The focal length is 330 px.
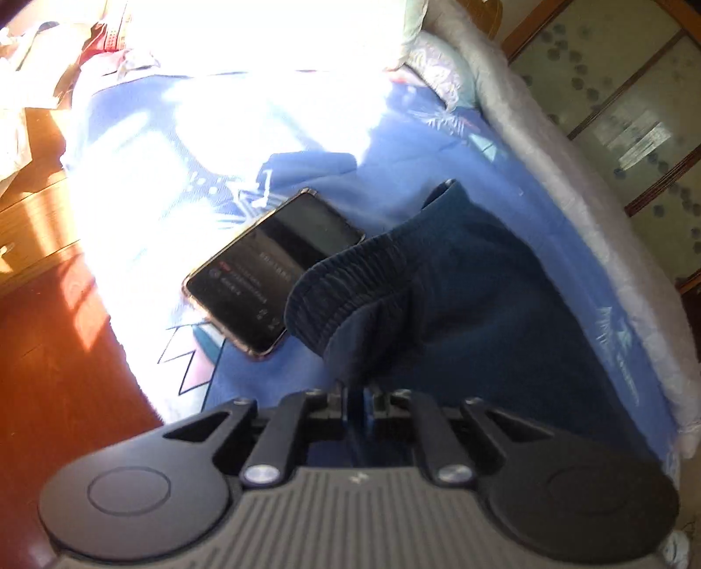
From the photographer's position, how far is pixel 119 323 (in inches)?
6.58

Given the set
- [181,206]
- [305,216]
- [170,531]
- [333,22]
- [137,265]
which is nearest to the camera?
[170,531]

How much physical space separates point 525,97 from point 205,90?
52.86 inches

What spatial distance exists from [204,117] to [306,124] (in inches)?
5.07

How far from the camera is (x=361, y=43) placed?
1.545 ft

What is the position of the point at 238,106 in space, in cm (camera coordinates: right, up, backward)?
(-13.7, 22.4, -30.9)

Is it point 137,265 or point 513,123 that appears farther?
point 513,123

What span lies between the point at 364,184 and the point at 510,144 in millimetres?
697

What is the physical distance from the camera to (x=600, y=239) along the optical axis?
727 millimetres

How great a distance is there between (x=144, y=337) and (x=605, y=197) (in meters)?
1.533

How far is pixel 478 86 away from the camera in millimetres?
786

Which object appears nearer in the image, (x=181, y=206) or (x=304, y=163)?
(x=181, y=206)

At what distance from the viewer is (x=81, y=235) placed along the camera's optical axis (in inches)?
6.88

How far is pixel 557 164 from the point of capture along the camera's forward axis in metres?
0.800

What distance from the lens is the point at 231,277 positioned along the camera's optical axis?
0.714ft

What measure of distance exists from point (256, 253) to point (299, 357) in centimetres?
8.5

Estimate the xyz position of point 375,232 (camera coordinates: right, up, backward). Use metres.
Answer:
(0.017, 0.068, -0.318)

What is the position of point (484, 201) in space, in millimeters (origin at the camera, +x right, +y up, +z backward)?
(212, 167, -500)

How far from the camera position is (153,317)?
179mm

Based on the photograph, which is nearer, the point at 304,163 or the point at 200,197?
the point at 200,197

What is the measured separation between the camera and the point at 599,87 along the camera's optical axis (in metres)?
1.261

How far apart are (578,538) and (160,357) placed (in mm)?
211

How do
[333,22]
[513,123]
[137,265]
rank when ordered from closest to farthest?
[137,265] → [333,22] → [513,123]
